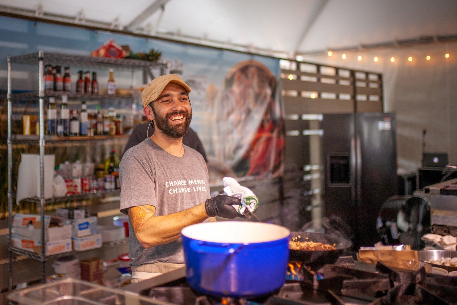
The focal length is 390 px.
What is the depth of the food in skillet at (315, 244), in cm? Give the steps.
Opposite edges: (289, 243), (334, 246)
Real span ≈ 15.7 cm
Span in pixels = √((334 - 289)² + (246 - 243)²) = 45 px
Depth = focal length × real span / span in pixels = 390 × 15.7 / 45 = 136.1 cm
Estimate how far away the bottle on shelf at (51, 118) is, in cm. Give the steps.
Opposite edges: (52, 97), (52, 134)
Real span ≈ 31.0 cm
Span in pixels = 134 - 97 = 37 px
Depth = focal length × real span / span in pixels = 390 × 31.0 / 37 = 326.8 cm
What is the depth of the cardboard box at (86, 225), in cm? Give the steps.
Opposite edges: (72, 226), (97, 226)
Real span ≈ 20.8 cm
Span in pixels = 97 - 72 = 25 px
Depth = focal length × real span / span in pixels = 390 × 20.8 / 25 = 324.5 cm
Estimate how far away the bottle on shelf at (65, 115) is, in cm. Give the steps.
Opposite edges: (64, 95), (65, 135)
Real span ≈ 33.8 cm
Span in pixels = √((65 - 64)² + (135 - 95)²) = 40 px
Depth = focal length × real span / span in pixels = 390 × 33.8 / 40 = 329.5 cm
